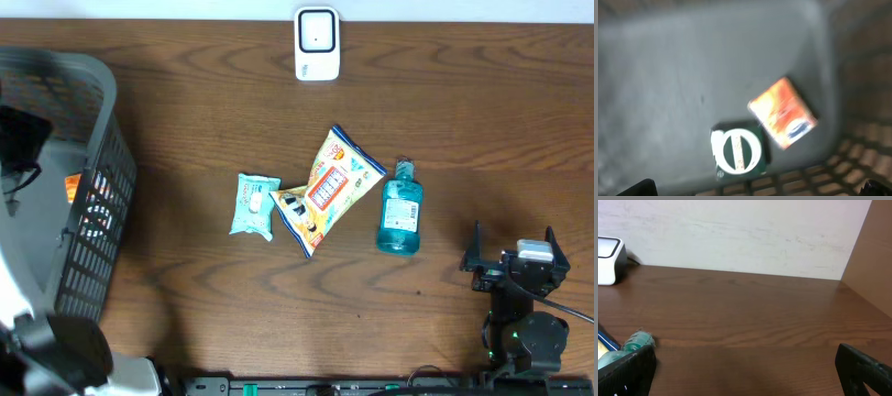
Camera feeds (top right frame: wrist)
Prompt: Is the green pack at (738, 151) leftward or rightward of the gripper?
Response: Left.

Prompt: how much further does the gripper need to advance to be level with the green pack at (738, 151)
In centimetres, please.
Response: 17 cm.

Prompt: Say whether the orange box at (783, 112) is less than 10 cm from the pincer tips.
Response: No.

